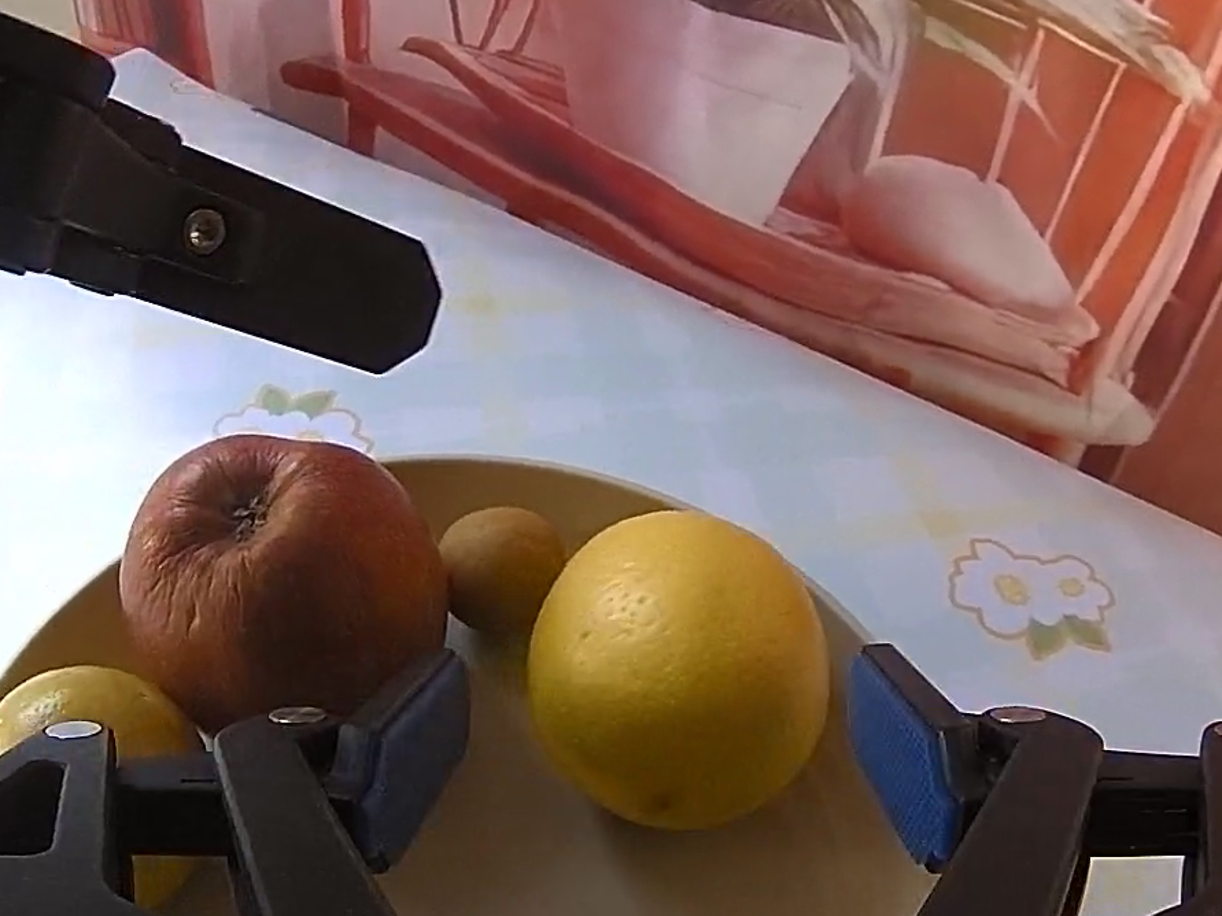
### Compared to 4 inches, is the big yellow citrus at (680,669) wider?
Nope

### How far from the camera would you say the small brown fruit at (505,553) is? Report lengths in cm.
It's 20.9 centimeters away.

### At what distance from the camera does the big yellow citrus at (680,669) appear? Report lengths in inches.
It's about 6.4 inches away.

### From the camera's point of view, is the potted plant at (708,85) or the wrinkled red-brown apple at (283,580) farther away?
The potted plant is farther.

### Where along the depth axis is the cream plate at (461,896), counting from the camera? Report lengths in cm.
Estimated at 17.7 centimeters.

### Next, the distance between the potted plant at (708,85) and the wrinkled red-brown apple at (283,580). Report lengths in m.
Around 0.275 meters.

